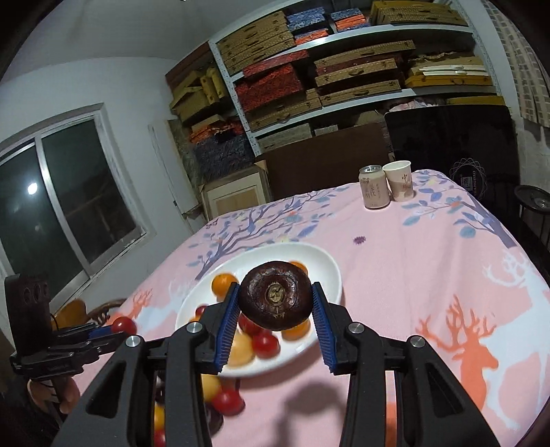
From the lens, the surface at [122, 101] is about 1.095 metres away.
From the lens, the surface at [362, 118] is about 1.153 metres away.
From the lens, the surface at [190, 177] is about 1.713 metres away.
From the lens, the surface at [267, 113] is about 1.277 metres away.
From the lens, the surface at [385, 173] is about 0.423 metres away.
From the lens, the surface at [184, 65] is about 1.321 metres away.
